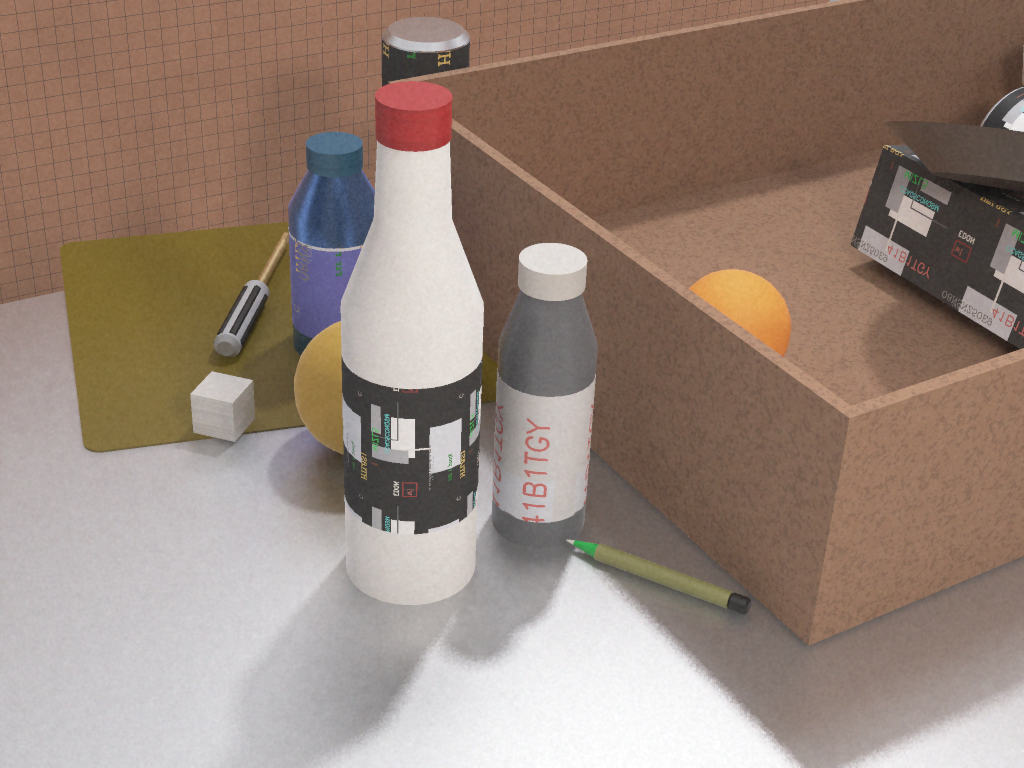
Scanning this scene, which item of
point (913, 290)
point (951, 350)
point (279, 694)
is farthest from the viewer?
point (913, 290)

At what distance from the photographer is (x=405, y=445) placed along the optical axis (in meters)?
0.671

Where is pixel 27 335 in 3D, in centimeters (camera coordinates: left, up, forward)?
(27.4, 2.7, 90.3)

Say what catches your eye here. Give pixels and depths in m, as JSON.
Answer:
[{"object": "cube", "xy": [223, 406], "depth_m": 0.809}, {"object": "bottle", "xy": [411, 367], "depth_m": 0.651}]

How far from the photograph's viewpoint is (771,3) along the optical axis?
1.544 meters

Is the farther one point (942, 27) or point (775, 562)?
point (942, 27)

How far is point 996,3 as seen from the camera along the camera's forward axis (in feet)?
3.787

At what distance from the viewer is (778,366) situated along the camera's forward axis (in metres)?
0.671

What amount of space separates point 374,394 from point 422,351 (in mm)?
31

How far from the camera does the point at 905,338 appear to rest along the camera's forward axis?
0.930 metres

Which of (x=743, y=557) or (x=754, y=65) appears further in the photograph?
(x=754, y=65)

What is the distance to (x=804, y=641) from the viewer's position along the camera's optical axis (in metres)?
0.704

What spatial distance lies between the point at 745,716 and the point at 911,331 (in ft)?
1.143

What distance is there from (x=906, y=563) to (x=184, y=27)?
77.7 cm

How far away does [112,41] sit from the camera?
1.224 m

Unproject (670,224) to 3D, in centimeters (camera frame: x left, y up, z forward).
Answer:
(-10.4, 10.4, 104.5)

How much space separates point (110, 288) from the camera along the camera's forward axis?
0.950 meters

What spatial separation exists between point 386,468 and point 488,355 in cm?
23.2
